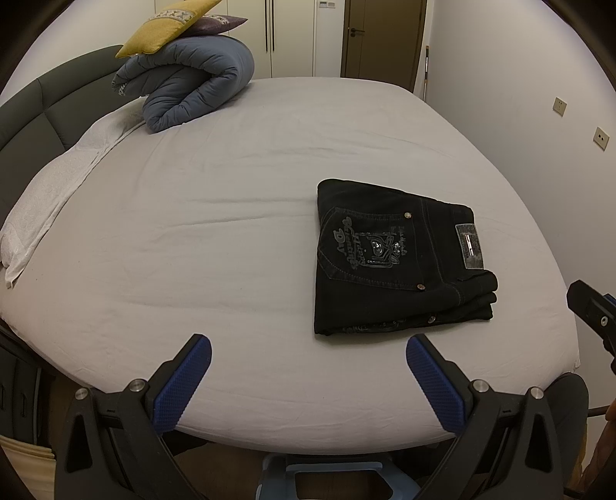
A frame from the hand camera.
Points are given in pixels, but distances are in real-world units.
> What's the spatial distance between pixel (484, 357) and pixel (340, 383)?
~196 mm
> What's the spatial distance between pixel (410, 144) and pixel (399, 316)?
~510 mm
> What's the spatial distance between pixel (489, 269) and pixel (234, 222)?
~427 mm
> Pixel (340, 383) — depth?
Looks like 233 mm.
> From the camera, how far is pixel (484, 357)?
232 mm or so.
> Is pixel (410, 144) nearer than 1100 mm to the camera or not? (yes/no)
yes
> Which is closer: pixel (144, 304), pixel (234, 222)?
It looks like pixel (144, 304) is nearer.
